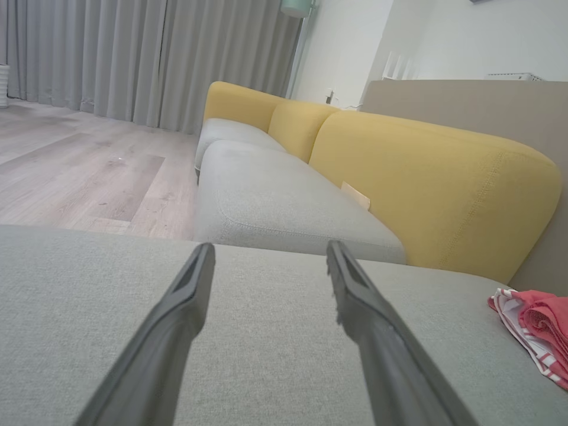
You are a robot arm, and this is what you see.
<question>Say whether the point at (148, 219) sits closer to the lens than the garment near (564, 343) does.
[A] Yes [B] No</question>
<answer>[B]</answer>
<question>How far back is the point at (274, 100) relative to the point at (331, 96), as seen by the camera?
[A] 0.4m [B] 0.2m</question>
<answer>[A]</answer>
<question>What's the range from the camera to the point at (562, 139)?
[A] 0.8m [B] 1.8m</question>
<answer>[A]</answer>
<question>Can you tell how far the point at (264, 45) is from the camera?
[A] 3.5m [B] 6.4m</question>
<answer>[A]</answer>
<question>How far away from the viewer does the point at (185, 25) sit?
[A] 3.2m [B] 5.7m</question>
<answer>[A]</answer>
